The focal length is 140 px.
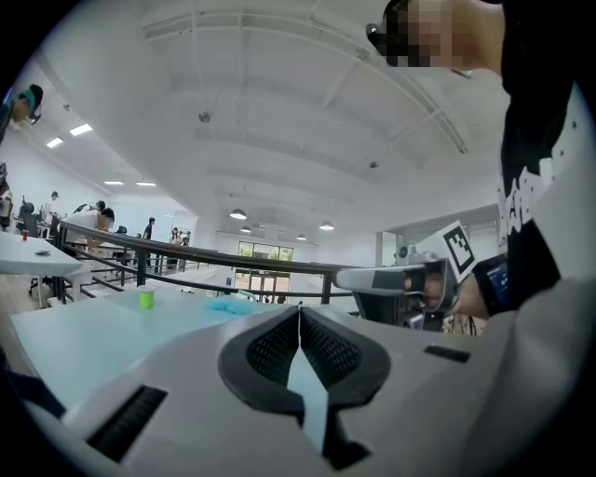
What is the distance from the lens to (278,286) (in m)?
7.908

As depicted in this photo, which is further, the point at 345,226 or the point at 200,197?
the point at 345,226

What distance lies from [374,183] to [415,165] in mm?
1435

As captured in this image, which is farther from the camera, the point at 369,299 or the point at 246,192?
the point at 246,192

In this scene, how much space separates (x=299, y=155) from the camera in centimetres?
349.7

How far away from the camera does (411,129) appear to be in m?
2.034

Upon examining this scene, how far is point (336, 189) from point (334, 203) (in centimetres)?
85.5

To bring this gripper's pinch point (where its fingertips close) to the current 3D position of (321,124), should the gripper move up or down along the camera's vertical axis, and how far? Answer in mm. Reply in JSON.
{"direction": "up", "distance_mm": 2483}

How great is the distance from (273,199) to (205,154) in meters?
3.040

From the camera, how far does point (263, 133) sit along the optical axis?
2844 millimetres

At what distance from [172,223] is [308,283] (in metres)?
7.314

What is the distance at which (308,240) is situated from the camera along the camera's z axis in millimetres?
6815

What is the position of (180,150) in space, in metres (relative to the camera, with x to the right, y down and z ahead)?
(-2.824, -2.110, 2.420)

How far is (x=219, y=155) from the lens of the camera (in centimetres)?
345.6

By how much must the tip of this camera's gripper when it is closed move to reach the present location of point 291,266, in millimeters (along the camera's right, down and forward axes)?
(-67, 137, 849)

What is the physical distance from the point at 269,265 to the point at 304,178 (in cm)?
421.9

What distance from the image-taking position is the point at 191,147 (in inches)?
109.91

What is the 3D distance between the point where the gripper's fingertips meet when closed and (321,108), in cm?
325.3

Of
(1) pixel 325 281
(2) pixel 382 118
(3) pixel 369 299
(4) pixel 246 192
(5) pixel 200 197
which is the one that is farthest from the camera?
(4) pixel 246 192

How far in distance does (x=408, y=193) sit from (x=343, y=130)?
8.650 feet

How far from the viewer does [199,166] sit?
3569mm

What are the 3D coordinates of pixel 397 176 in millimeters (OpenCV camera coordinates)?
(3027, -1954, 3666)

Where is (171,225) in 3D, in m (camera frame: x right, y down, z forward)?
(-4.976, -0.525, 4.396)

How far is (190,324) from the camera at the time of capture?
0.423 meters

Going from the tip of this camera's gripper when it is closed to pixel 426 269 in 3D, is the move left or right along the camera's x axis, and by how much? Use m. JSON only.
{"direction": "right", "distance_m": 0.141}

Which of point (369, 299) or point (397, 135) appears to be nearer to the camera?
point (369, 299)

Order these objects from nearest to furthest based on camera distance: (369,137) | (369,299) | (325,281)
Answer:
(369,299), (325,281), (369,137)
